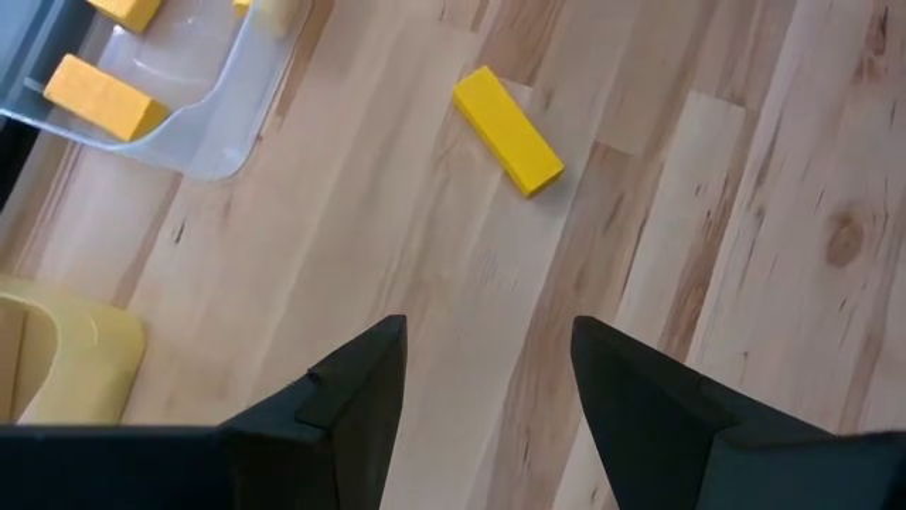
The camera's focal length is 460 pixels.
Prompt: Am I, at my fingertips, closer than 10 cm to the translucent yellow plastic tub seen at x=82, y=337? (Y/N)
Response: N

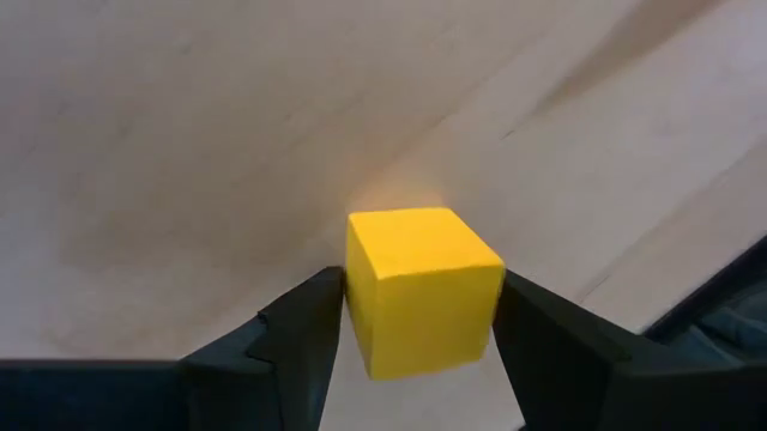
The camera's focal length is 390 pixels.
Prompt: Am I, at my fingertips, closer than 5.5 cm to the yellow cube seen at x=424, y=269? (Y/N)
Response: Y

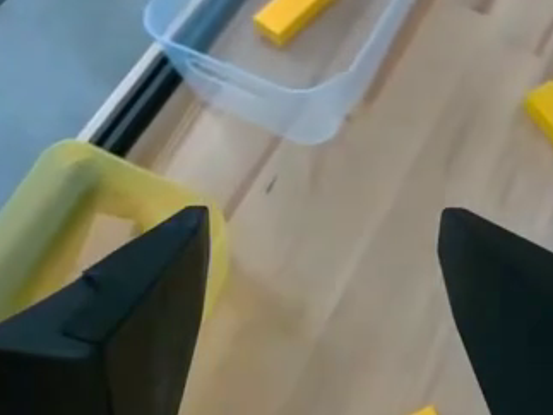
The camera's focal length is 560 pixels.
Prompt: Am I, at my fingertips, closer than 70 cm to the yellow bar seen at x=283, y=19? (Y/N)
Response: Y

